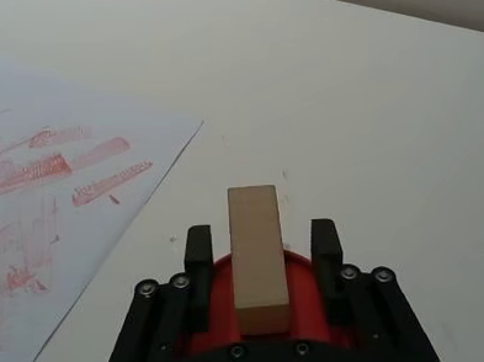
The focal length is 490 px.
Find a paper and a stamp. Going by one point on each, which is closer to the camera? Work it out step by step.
Paper: pixel (4, 227), depth: about 22.8 cm
Stamp: pixel (258, 257), depth: about 15.2 cm
Comparison: 15.2 < 22.8
Answer: stamp
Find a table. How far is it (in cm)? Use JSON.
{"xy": [446, 140], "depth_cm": 26.6}
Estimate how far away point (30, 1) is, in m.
0.370
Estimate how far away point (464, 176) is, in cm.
25.0
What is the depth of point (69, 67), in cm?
31.5
